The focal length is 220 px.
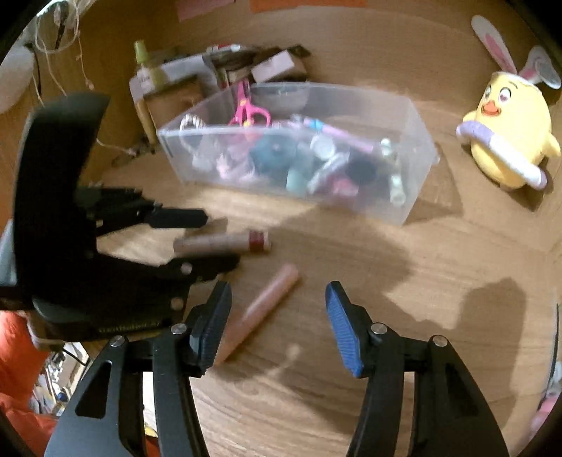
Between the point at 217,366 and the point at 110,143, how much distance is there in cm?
47.4

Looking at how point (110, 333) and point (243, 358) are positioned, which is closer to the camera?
point (110, 333)

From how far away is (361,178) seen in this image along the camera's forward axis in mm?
152

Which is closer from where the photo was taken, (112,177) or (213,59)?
(213,59)

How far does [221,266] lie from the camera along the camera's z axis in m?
0.15

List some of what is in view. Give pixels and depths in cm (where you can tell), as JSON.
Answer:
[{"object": "pink tube", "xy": [260, 309], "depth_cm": 12.9}, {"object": "green-capped bottle", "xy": [144, 67]}, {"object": "yellow chick plush", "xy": [509, 134]}, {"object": "bin", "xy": [377, 196], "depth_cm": 15.9}]

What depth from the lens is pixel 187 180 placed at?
0.797 ft

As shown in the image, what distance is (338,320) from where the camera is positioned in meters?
0.09

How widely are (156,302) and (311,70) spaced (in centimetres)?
41.2

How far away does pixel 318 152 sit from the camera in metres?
0.15

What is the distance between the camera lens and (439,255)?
0.14 m

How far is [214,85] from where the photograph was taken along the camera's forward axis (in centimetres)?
27.5

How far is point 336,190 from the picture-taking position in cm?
17.3

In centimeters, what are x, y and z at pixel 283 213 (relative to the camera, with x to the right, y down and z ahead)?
(0.6, -1.8, 19.5)

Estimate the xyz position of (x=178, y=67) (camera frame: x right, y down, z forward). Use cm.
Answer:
(-15.8, -26.6, 24.7)

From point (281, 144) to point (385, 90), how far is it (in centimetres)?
28.7

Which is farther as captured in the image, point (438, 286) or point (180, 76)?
point (180, 76)

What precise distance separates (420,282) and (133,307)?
0.602 feet
